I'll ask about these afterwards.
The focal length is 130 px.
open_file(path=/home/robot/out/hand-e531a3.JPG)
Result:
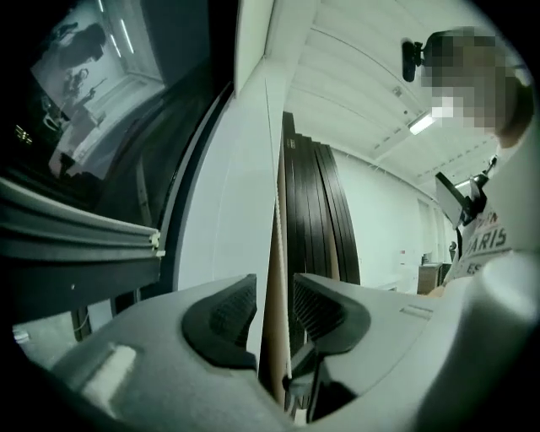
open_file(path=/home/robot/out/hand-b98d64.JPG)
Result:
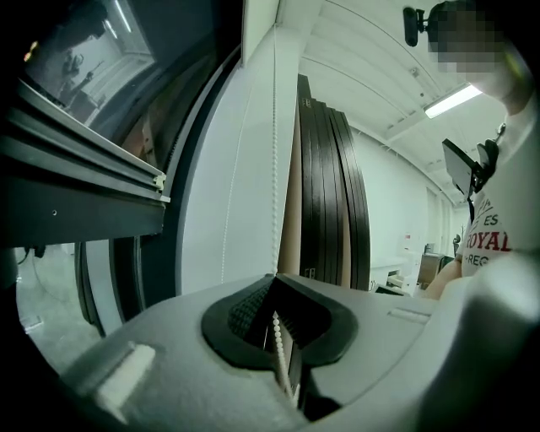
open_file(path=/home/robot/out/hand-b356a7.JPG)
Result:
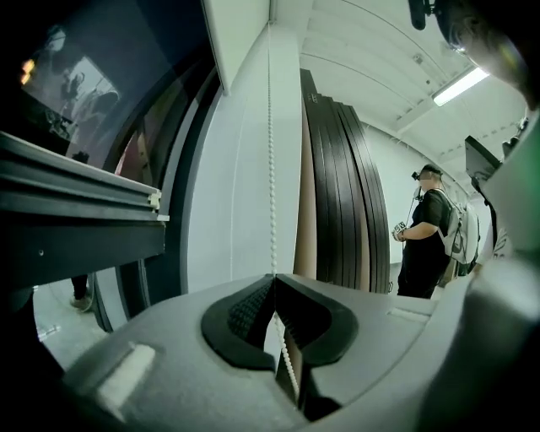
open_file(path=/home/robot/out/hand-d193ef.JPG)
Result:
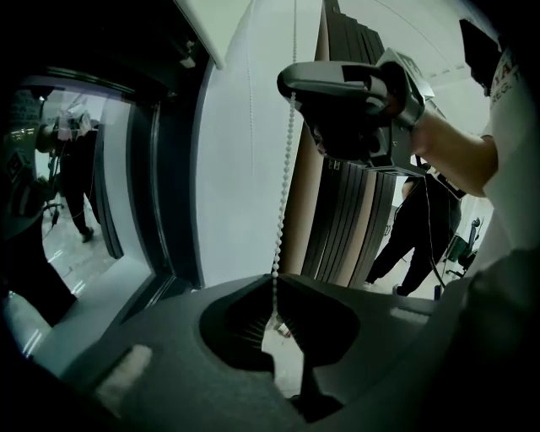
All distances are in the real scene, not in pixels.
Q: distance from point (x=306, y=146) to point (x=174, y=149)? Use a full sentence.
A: The actual distance between point (x=306, y=146) and point (x=174, y=149) is close to 35 centimetres.
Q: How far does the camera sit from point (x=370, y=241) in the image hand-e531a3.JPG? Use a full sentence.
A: The scene depth at point (x=370, y=241) in the image hand-e531a3.JPG is 161 centimetres.
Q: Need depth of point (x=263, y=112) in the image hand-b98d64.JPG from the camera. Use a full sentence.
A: The distance from the camera to point (x=263, y=112) in the image hand-b98d64.JPG is 33 centimetres.
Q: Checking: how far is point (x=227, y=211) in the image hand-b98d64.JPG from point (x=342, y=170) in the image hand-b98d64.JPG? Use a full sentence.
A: The direct distance between point (x=227, y=211) in the image hand-b98d64.JPG and point (x=342, y=170) in the image hand-b98d64.JPG works out to 55 centimetres.
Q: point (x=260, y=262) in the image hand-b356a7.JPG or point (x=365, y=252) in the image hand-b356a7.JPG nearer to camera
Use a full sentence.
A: Of point (x=365, y=252) in the image hand-b356a7.JPG and point (x=260, y=262) in the image hand-b356a7.JPG, the one nearer the lens is point (x=260, y=262) in the image hand-b356a7.JPG.
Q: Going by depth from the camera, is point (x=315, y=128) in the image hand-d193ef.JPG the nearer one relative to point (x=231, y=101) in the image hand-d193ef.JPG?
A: yep
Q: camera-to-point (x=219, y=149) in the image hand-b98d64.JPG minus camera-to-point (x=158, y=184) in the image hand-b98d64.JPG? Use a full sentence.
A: From the viewpoint, point (x=219, y=149) in the image hand-b98d64.JPG is farther than point (x=158, y=184) in the image hand-b98d64.JPG by approximately 10 centimetres.
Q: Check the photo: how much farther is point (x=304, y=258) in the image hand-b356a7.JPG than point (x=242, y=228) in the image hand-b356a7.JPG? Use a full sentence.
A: Along the optical axis, point (x=304, y=258) in the image hand-b356a7.JPG lies beyond point (x=242, y=228) in the image hand-b356a7.JPG by 7 centimetres.
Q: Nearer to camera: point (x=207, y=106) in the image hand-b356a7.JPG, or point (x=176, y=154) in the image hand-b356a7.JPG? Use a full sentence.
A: Checking point (x=207, y=106) in the image hand-b356a7.JPG against point (x=176, y=154) in the image hand-b356a7.JPG, the one with less depth is point (x=176, y=154) in the image hand-b356a7.JPG.
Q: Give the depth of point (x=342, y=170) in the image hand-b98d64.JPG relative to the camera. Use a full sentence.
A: The depth of point (x=342, y=170) in the image hand-b98d64.JPG is 55 centimetres.
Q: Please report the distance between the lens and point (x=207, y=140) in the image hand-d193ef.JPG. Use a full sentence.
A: Measured from the camera, point (x=207, y=140) in the image hand-d193ef.JPG is 26 centimetres away.
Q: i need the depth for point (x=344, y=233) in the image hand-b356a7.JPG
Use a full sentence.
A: The range from the camera to point (x=344, y=233) in the image hand-b356a7.JPG is 44 centimetres.
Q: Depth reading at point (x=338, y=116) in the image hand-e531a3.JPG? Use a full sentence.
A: From where the picture was taken, point (x=338, y=116) in the image hand-e531a3.JPG is about 144 centimetres away.
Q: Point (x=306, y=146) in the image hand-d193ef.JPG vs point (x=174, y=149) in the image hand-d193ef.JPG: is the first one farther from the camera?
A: yep
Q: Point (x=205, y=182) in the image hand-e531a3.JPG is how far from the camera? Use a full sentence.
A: Point (x=205, y=182) in the image hand-e531a3.JPG has a depth from the camera of 35 centimetres.
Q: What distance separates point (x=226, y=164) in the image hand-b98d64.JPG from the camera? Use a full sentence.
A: Point (x=226, y=164) in the image hand-b98d64.JPG has a depth from the camera of 30 centimetres.
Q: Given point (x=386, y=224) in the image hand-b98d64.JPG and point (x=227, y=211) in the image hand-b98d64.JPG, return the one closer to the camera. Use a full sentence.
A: Looking at point (x=386, y=224) in the image hand-b98d64.JPG and point (x=227, y=211) in the image hand-b98d64.JPG, what sits nearer the lens is point (x=227, y=211) in the image hand-b98d64.JPG.
